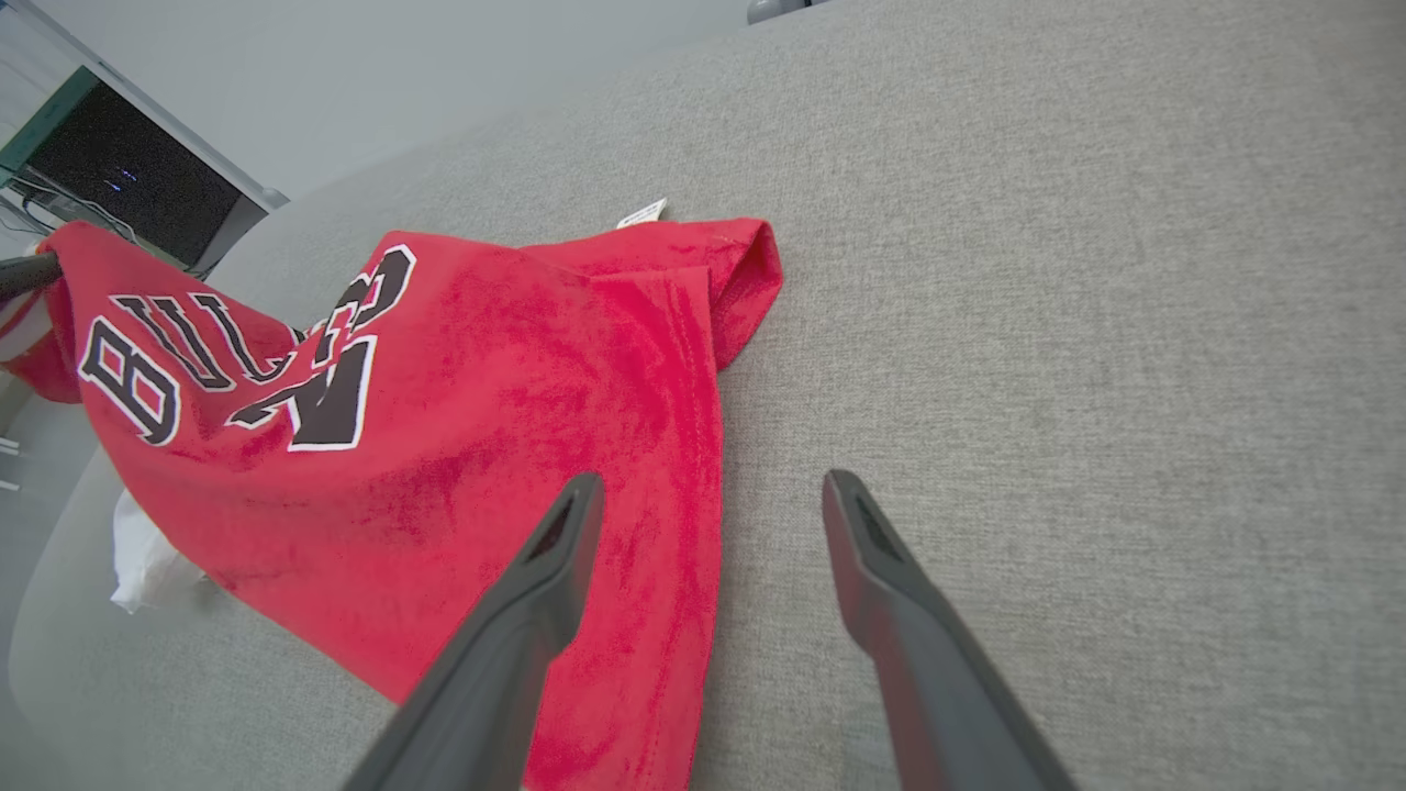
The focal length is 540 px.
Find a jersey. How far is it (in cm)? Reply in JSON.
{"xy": [462, 441], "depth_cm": 17.3}
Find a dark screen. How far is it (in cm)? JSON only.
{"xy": [132, 180], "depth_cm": 130.1}
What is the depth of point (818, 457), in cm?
15.7
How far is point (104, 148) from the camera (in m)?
1.234
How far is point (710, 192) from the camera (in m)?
0.239
